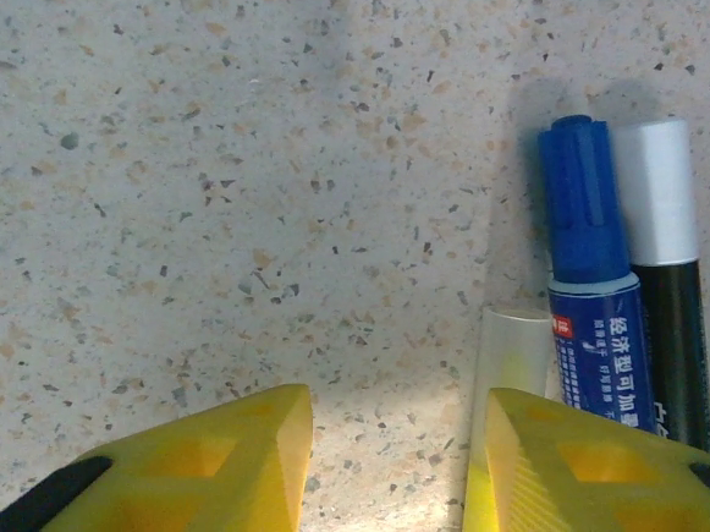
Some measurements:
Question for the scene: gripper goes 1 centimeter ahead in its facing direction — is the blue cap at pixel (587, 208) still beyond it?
yes
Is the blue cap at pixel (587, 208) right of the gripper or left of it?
right
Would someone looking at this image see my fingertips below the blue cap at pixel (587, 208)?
yes
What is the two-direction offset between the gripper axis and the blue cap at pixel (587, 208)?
right: 3.8 cm / up: 3.4 cm
